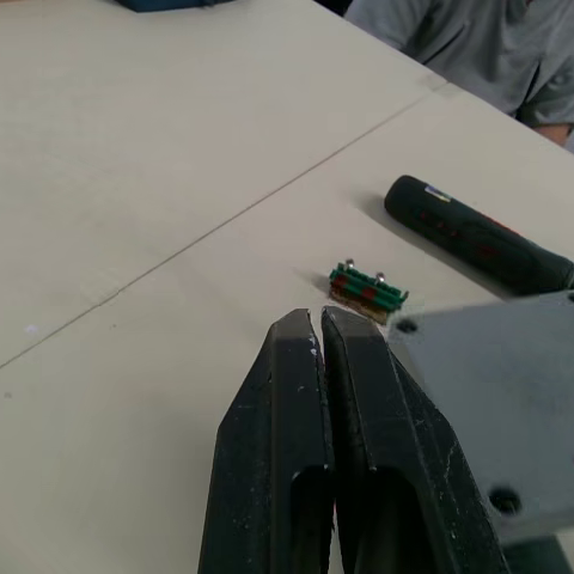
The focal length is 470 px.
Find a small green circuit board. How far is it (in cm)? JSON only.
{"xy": [360, 292], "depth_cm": 29.1}
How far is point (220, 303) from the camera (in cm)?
27.0
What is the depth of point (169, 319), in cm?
25.1
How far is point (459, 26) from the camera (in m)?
0.848
